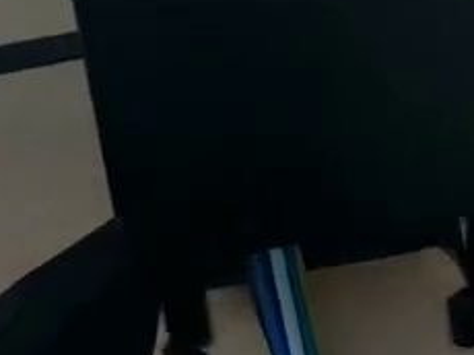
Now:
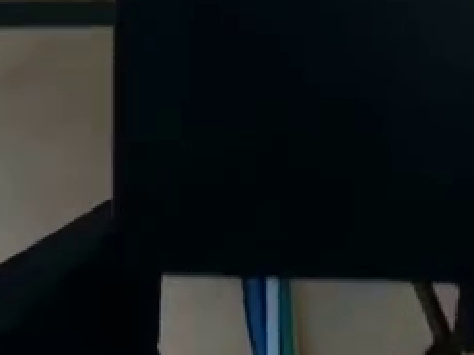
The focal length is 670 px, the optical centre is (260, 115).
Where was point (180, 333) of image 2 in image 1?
hidden
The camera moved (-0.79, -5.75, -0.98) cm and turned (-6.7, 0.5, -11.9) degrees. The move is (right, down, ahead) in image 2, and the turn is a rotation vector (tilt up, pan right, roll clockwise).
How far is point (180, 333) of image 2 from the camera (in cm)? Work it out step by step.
Match in image 1: hidden, so can't triangulate
Depth by eye: about 13.6 cm
